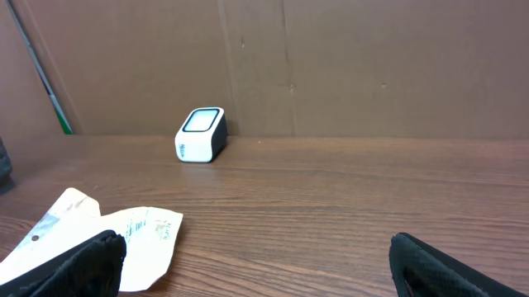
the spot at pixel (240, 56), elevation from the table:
0.195 m.
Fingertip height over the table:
0.190 m.
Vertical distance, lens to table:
0.261 m.
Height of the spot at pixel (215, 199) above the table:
0.000 m.
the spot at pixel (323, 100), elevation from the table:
0.087 m.
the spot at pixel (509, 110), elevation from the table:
0.058 m.
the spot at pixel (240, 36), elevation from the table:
0.239 m.
